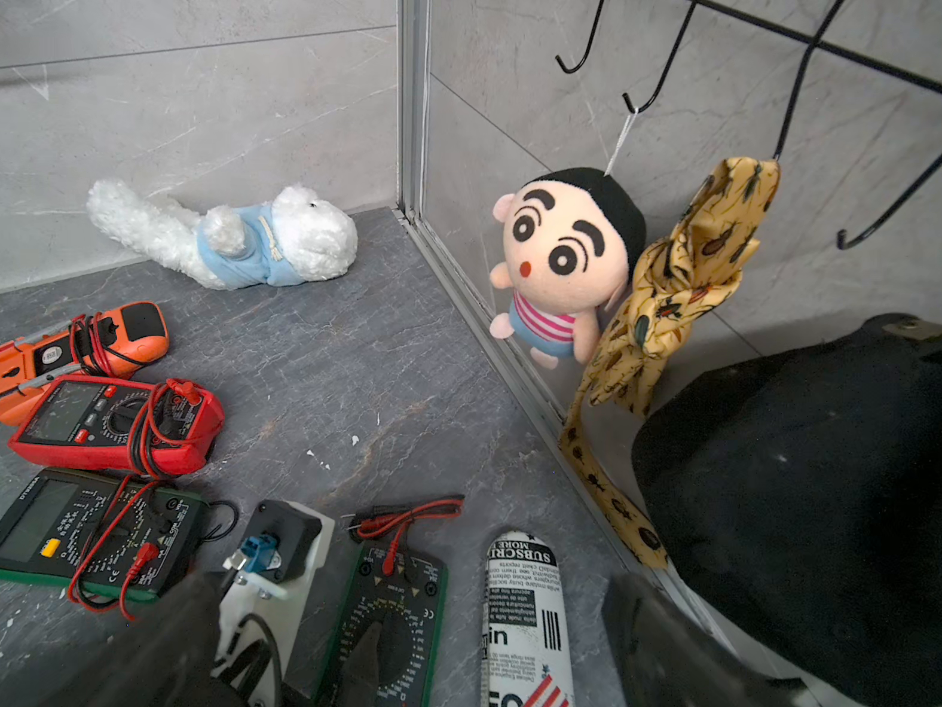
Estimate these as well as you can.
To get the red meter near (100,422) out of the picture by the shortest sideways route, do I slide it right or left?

left

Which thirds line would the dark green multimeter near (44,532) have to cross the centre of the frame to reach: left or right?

right

